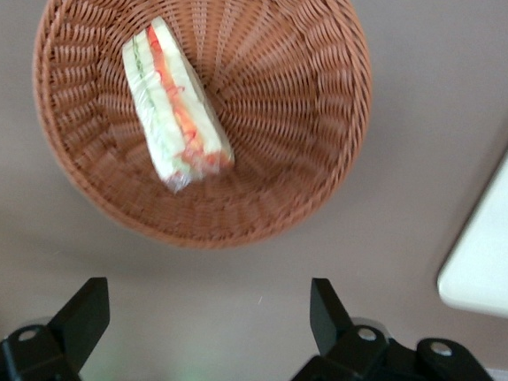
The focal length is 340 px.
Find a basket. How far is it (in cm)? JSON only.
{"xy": [323, 71], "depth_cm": 31.4}
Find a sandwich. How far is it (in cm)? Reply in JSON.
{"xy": [176, 102], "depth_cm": 25.8}
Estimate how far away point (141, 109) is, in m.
0.268
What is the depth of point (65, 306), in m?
0.122
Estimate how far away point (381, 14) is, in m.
0.306
